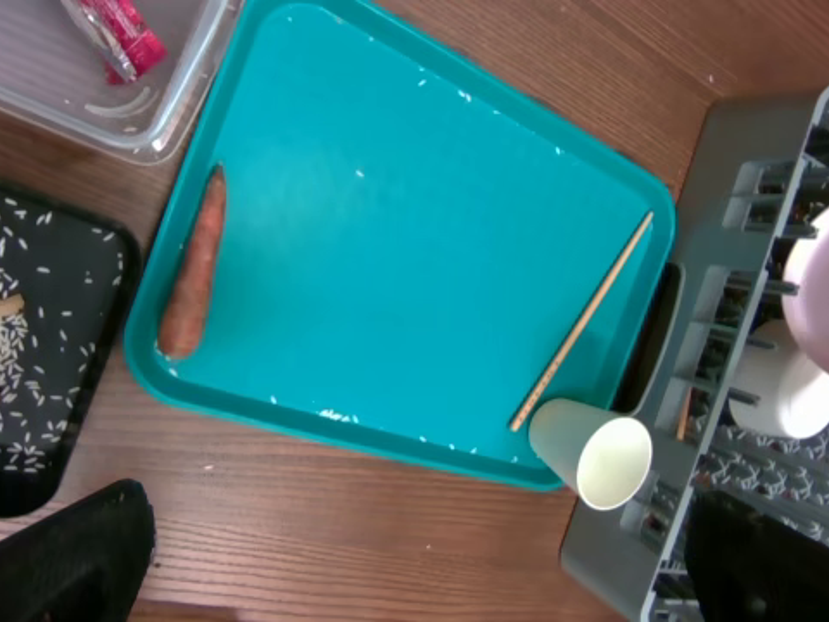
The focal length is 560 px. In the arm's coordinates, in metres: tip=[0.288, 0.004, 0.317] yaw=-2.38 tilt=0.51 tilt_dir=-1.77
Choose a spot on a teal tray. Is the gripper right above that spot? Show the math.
Teal tray: at (437, 213)
Where the gripper would land: (225, 286)
Offset right in the picture ~ 0.161 m
Offset up in the picture ~ 0.051 m
Picture right, in the arm's axes = (cos(yaw), sin(yaw)) = (cos(-2.38), sin(-2.38)) = (-0.724, -0.690)
Picture up, in the arm's axes = (-sin(yaw), cos(yaw)) = (0.690, -0.724)
Move = offset right * picture right + offset up * picture up = 0.161 * (-0.724, -0.690) + 0.051 * (0.690, -0.724) = (-0.081, -0.148) m
Goal = tip + move = (0.288, 0.004) + (-0.081, -0.148) = (0.207, -0.144) m
Distance to move = sqrt((-0.081)**2 + (-0.148)**2) = 0.169 m
Lined up (within 0.02 m)? 0.169 >= 0.02, so no
